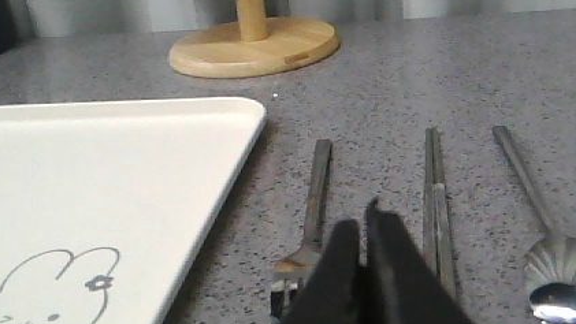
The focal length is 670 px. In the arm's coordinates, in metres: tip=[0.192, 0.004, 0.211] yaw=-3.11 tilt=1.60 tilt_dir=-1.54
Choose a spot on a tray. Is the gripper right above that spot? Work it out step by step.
Tray: at (69, 213)
Going straight down, the gripper lands: below the picture
Error right in the picture ≈ -0.161 m
Error up in the picture ≈ 0.210 m
Picture right, in the arm's axes = (cos(yaw), sin(yaw)) = (cos(-3.11), sin(-3.11)) = (-1.000, -0.032)
Picture up, in the arm's axes = (-sin(yaw), cos(yaw)) = (0.032, -1.000)
Move = error right · picture right + error up · picture up = -0.161 · (-1.000, -0.032) + 0.210 · (0.032, -1.000) = (0.168, -0.205) m
Goal = tip + move = (0.192, 0.004) + (0.168, -0.205) = (0.360, -0.201) m
Distance to move = √(0.168² + (-0.205)²) = 0.265 m
Lined up (within 0.02 m)? 0.265 ≥ 0.02, so no
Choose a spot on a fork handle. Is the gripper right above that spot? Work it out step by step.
Fork handle: at (312, 228)
Going straight down, the gripper lands: below the picture
Error right in the picture ≈ -0.033 m
Error up in the picture ≈ 0.180 m
Picture right, in the arm's axes = (cos(yaw), sin(yaw)) = (cos(-3.11), sin(-3.11)) = (-1.000, -0.032)
Picture up, in the arm's axes = (-sin(yaw), cos(yaw)) = (0.032, -1.000)
Move = error right · picture right + error up · picture up = -0.033 · (-1.000, -0.032) + 0.180 · (0.032, -1.000) = (0.039, -0.179) m
Goal = tip + move = (0.192, 0.004) + (0.039, -0.179) = (0.231, -0.175) m
Distance to move = √(0.039² + (-0.179)²) = 0.183 m
Lined up (within 0.02 m)? 0.183 ≥ 0.02, so no
